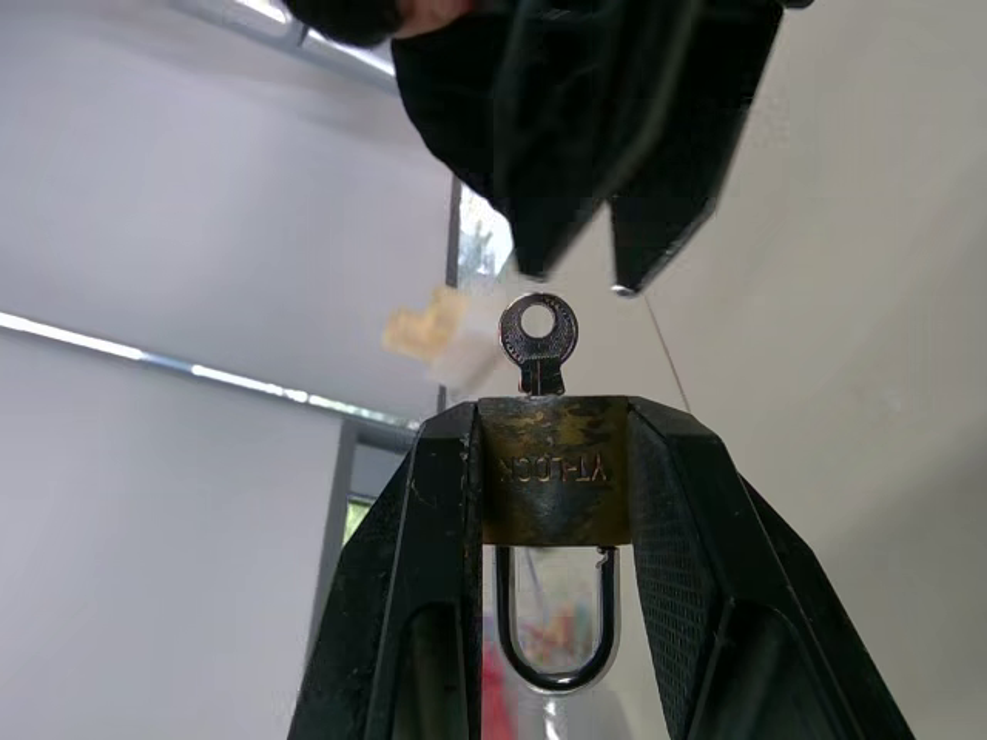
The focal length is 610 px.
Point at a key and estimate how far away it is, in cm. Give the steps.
Location: (537, 338)
Edges: (501, 344), (576, 344)
Size in pixels = 576 - 501 = 75 px
Physical size ≈ 1.4 cm
Distance = focal length · physical size / size in pixels = 610 · 1.4 / 75 = 11.4 cm
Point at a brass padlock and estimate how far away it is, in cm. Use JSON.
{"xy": [552, 489], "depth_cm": 9.3}
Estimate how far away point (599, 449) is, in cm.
9.3
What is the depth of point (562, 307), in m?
0.110
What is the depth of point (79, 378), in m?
0.855
